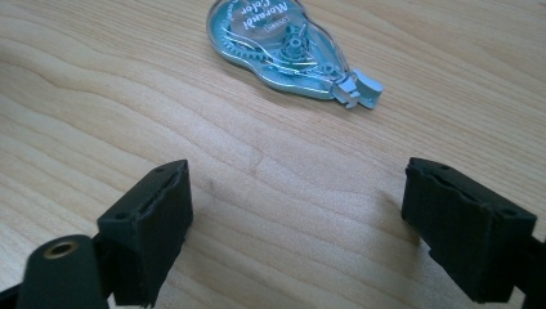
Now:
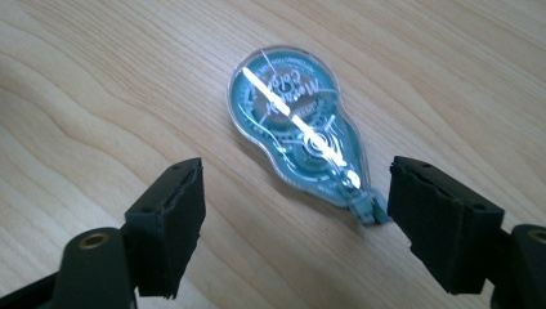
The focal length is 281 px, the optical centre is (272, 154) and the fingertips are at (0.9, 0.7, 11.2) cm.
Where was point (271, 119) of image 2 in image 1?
[249, 33]
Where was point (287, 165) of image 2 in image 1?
[271, 69]
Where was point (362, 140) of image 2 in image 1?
[334, 40]
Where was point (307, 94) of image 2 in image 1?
[277, 12]
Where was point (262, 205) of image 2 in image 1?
[253, 111]
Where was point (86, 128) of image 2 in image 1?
[75, 78]
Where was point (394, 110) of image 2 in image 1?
[358, 29]
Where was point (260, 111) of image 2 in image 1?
[239, 29]
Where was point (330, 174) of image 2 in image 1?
[310, 68]
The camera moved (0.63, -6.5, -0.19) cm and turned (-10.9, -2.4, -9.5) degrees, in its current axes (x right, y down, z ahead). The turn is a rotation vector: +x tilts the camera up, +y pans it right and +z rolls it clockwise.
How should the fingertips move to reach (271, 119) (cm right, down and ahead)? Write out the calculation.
Match in image 1: (249, 33)
Lens distortion: small
Without the rotation = (249, 33) rotated by (10.9, 2.4, 9.5) degrees = (286, -38)
Shift in y = -38 - 119 = -157 px
Pixels from centre = -38 - 154 = -192 px
Depth = (focal length · move down - pixels from centre · move ahead) / shift = (281 · (-6.5) - (-192) · (-0.19)) / (-157) = (-1826.5 - 36.48) / (-157) = -1862.98 / (-157) = 11.9 cm
Right of the camera = (x - centre x) · depth / focal length = (271 - 272) · 11.9 / 281 = 0.0 cm
Down from the camera = (y - centre y) · depth / focal length = (119 - 154) · 11.9 / 281 = -1.5 cm
Offset = (right, down, depth) - fingertips = (0.0, -1.5, 11.9) - (0.9, 0.7, 11.2) = (-0.9, -2.2, 0.7) cm
Between the fingers? no
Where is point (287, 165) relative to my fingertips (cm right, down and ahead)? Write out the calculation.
Match in image 1: (271, 69)
Lens distortion: small
Without the rotation = (271, 69) rotated by (10.9, 2.4, 9.5) degrees = (303, 8)
Shift in y = 8 - 165 = -157 px
Pixels from centre = 8 - 154 = -146 px
Depth = (focal length · move down - pixels from centre · move ahead) / shift = (281 · (-6.5) - (-146) · (-0.19)) / (-157) = (-1826.5 - 27.74) / (-157) = -1854.24 / (-157) = 11.8 cm
Right of the camera = (x - centre x) · depth / focal length = (287 - 272) · 11.8 / 281 = 0.6 cm
Down from the camera = (y - centre y) · depth / focal length = (165 - 154) · 11.8 / 281 = 0.5 cm
Offset = (right, down, depth) - fingertips = (0.6, 0.5, 11.8) - (0.9, 0.7, 11.2) = (-0.3, -0.2, 0.6) cm
Between the fingers? maybe
